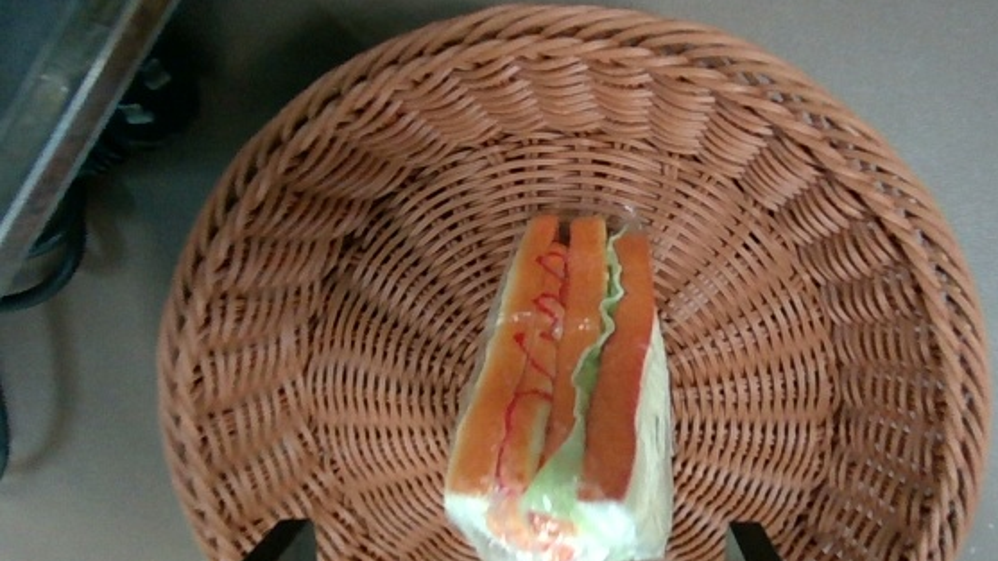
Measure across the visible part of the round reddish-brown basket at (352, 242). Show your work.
Physical span ≈ 28.5 cm
Edge pixels: (160, 367), (986, 367)
Span in the image = 986 − 160 = 826 px
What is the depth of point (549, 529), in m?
0.164
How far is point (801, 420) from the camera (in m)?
0.281
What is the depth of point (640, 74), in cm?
21.6
